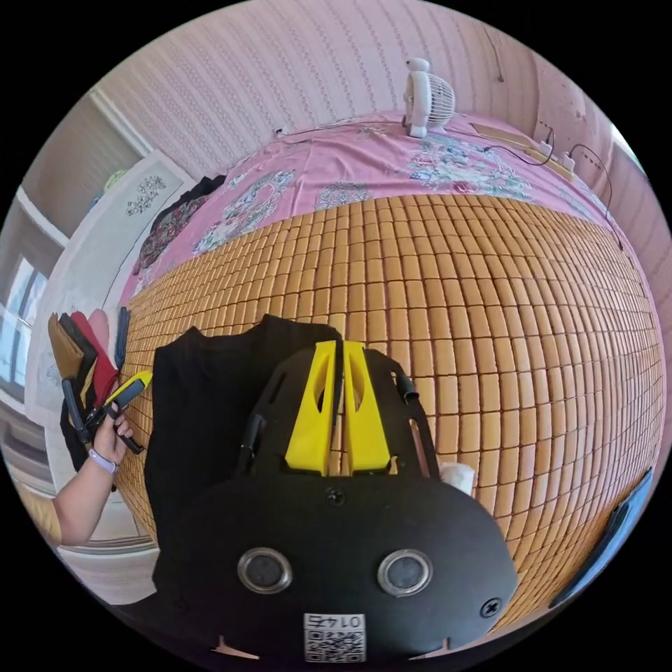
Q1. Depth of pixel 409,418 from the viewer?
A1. 7.0 centimetres

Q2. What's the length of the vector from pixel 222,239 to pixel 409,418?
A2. 57.6 centimetres

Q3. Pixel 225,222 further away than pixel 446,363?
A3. yes

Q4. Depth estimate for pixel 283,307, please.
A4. 26.8 centimetres

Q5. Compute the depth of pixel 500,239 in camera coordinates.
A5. 20.3 centimetres

